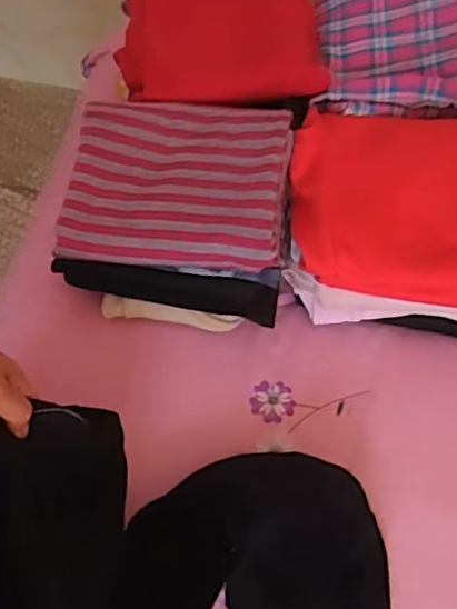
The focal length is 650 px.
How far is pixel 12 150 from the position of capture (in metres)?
1.430

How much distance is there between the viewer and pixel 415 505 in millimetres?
630

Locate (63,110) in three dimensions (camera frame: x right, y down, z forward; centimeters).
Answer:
(-37.9, -44.6, 147.4)

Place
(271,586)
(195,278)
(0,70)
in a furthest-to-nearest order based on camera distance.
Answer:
(0,70) > (195,278) > (271,586)

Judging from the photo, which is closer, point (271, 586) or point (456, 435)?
point (271, 586)

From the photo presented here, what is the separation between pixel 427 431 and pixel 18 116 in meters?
1.194

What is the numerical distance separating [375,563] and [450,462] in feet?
0.443

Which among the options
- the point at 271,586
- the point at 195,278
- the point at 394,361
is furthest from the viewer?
the point at 394,361

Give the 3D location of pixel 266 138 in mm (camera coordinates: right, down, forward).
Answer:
(36, -159, 620)

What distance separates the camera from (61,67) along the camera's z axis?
1418 millimetres

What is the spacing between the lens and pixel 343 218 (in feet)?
2.051

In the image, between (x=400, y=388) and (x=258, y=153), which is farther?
(x=400, y=388)

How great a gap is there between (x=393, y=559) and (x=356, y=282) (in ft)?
0.844

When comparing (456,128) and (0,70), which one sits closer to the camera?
(456,128)

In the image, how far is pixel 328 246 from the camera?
62.3 cm

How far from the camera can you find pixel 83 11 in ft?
4.220

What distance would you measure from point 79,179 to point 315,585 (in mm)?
428

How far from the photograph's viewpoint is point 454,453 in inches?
25.62

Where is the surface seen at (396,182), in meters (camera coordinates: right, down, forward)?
(0.160, -0.116, 0.626)

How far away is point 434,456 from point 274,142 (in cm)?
34.4

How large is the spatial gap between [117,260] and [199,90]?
0.664 ft

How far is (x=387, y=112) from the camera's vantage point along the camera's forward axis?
0.691 m

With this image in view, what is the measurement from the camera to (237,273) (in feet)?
2.067
